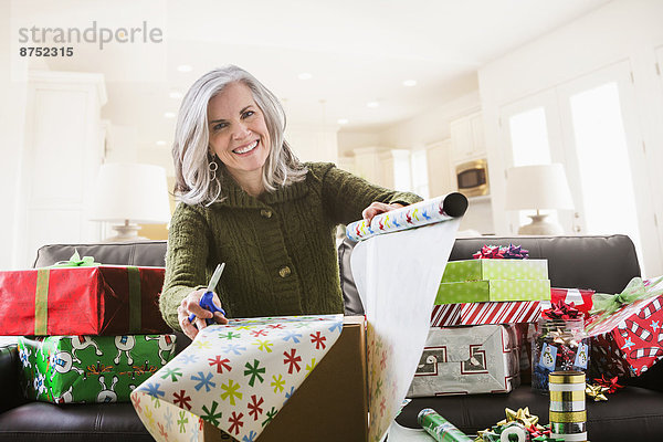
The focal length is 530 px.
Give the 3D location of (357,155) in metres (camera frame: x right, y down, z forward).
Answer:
(0.40, -1.02, 8.27)

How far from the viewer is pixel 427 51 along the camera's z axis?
5.44 meters

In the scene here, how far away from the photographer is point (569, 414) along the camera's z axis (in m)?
0.70

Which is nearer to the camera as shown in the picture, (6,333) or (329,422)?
(329,422)

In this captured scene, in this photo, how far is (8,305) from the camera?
141 cm

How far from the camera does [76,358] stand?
4.50 feet

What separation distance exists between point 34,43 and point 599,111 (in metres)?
4.95

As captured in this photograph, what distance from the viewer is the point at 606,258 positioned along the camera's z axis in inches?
67.5

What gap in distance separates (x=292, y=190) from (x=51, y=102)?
452 centimetres

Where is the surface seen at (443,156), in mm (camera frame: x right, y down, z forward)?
(1530, -882, 7270)

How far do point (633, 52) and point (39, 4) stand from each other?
4.74 m

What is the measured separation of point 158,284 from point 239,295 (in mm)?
490

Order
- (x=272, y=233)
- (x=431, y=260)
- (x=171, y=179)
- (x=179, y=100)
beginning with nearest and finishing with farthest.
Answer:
(x=431, y=260) < (x=272, y=233) < (x=179, y=100) < (x=171, y=179)

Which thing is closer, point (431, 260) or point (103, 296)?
point (431, 260)

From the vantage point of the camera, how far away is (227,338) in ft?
2.00

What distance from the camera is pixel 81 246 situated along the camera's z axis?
5.94 feet

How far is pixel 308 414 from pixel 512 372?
30.9 inches

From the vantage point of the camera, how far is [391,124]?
8211 mm

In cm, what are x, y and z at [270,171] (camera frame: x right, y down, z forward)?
(-13, -11, 117)

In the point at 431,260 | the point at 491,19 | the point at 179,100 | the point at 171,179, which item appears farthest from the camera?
the point at 171,179

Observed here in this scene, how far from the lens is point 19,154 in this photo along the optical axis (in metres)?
4.18

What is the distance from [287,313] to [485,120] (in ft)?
17.4

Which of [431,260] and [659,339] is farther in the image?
[659,339]
